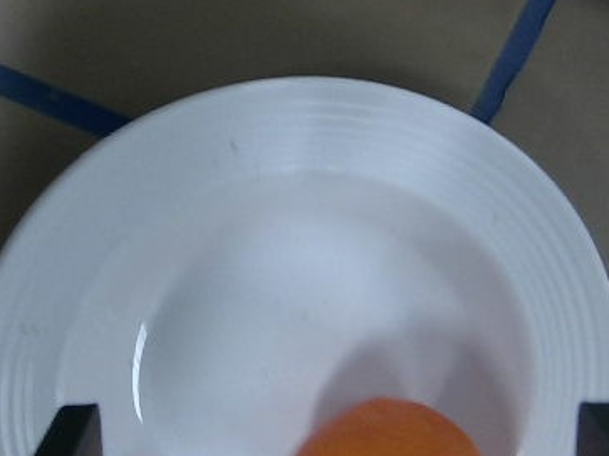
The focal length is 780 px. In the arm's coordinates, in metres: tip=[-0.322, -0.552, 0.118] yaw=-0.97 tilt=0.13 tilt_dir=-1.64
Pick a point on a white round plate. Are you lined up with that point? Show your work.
White round plate: pixel (277, 252)
Going straight down, the gripper lands at: (274, 250)
Offset right in the picture: about 0.002 m
Offset up in the picture: about -0.001 m
Picture right, in the arm's axes = (cos(yaw), sin(yaw)) = (cos(-0.97), sin(-0.97)) = (0.565, -0.825)
Picture up, in the arm's axes = (-sin(yaw), cos(yaw)) = (0.825, 0.565)
Move = offset right * picture right + offset up * picture up = 0.002 * (0.565, -0.825) + (-0.001) * (0.825, 0.565) = (0.000, -0.002) m
New position = tip + move = (-0.322, -0.552) + (0.000, -0.002) = (-0.322, -0.554) m
Length of the move = sqrt(0.000^2 + (-0.002)^2) = 0.002 m
Lined up (within 0.02 m)? 0.002 < 0.02, so yes
